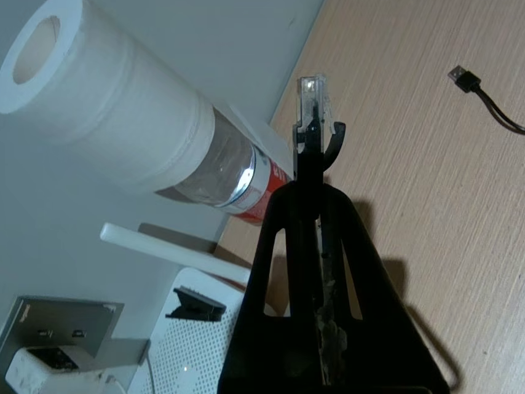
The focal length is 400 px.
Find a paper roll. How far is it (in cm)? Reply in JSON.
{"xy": [86, 84], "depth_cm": 20.1}
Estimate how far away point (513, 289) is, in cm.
32.4
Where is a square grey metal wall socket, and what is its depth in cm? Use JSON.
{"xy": [48, 321], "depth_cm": 33.3}
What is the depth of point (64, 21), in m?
0.201
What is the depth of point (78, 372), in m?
0.316
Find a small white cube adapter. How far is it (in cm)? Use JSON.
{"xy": [56, 379], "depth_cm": 30.0}
